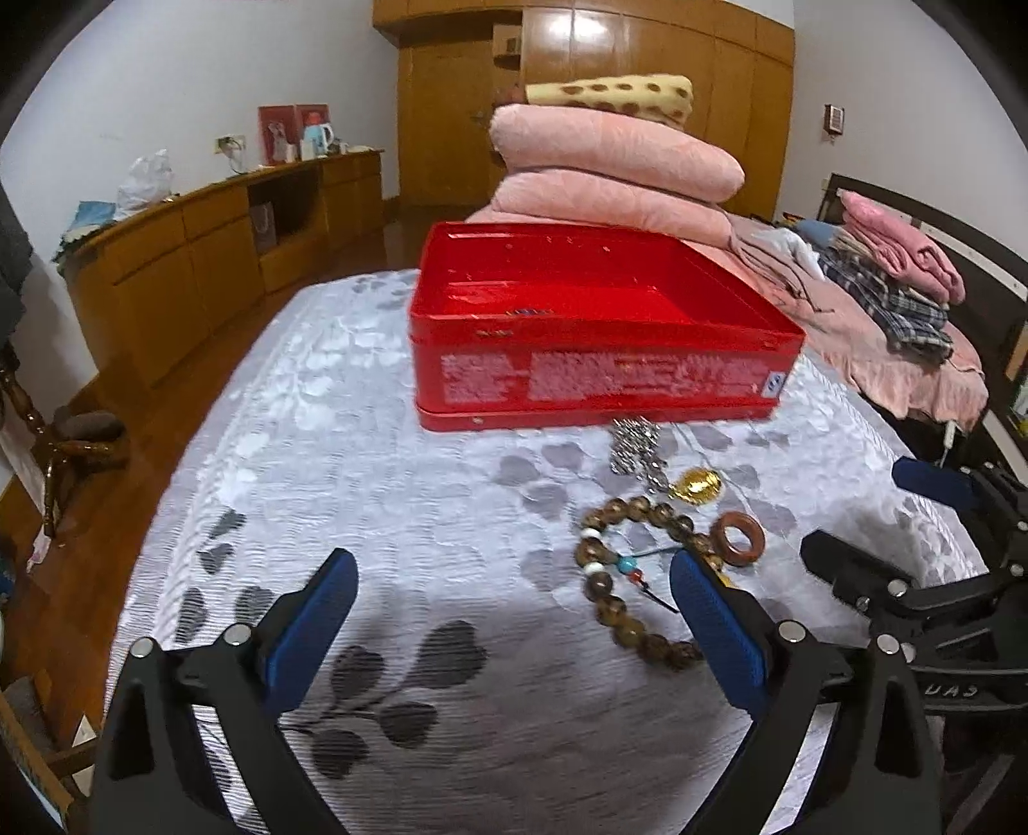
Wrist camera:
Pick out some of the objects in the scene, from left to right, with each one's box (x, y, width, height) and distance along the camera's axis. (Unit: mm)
1. bed: [107, 271, 877, 564]; 117 mm
2. wooden cabinet: [189, 215, 74, 115]; 1170 mm
3. red box: [410, 224, 394, 207]; 176 mm
4. pink folded blanket: [490, 105, 255, 97]; 718 mm
5. pink folded blanket: [491, 168, 241, 80]; 818 mm
6. brown bead bracelet: [574, 497, 191, 173]; 151 mm
7. silver chain necklace: [609, 417, 60, 77]; 202 mm
8. brown ring: [709, 511, 57, 57]; 168 mm

